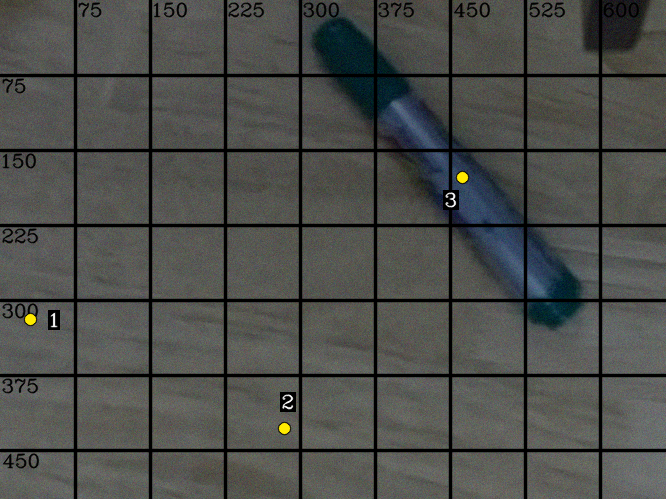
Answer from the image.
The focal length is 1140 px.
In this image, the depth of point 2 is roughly 35.1 cm.
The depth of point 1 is 35.1 cm.
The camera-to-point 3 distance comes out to 34.4 cm.
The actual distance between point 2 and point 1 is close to 8.0 cm.
